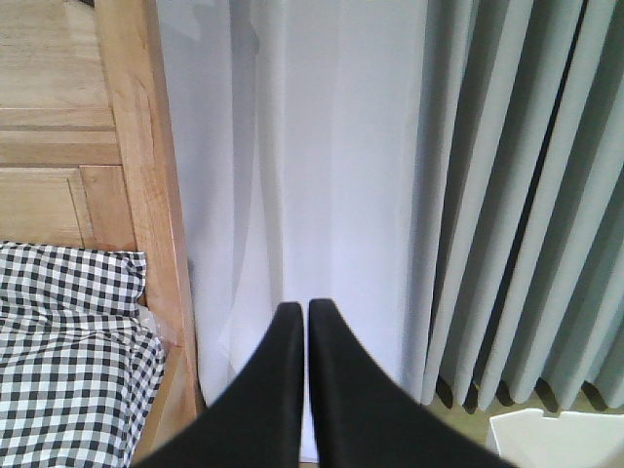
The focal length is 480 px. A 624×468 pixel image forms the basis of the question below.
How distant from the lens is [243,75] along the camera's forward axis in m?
0.796

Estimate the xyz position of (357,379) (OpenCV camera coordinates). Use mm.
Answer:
(9, 28, 82)

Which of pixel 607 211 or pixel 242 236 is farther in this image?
pixel 607 211

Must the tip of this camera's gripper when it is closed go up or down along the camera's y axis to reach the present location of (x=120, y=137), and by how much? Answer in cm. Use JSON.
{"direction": "up", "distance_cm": 13.7}

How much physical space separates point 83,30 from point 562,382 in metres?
1.268

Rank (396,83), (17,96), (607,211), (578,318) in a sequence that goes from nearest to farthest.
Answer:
(17,96) < (396,83) < (607,211) < (578,318)

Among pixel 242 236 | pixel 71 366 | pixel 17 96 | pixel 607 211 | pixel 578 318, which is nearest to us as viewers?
pixel 71 366

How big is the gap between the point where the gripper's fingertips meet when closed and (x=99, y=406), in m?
0.569

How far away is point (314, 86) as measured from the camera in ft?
2.516

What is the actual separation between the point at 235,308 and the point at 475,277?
1.736 feet

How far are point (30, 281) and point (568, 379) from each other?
1.181 meters

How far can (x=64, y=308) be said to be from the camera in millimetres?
728

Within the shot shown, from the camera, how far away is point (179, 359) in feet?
2.743

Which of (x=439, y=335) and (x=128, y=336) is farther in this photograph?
(x=439, y=335)

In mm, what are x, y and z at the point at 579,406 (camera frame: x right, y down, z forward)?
(712, 496, 1252)

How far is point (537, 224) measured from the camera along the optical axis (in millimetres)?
956

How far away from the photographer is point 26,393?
1.933 ft

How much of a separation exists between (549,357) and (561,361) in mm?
39

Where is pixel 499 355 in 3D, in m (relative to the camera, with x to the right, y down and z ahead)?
(0.452, 0.326, 1.116)

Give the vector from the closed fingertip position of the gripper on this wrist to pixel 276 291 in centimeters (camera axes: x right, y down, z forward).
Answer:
(-4.7, 11.0, 74.8)

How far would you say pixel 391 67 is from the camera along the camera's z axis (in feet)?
2.489

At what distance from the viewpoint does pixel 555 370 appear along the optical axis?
122.2cm

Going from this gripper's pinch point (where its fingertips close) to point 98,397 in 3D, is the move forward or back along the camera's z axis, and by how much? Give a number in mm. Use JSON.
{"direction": "forward", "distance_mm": 478}

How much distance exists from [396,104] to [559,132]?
1.055 ft

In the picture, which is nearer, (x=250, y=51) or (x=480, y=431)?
(x=250, y=51)

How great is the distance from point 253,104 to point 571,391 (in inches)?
40.57

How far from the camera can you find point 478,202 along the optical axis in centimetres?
94.7
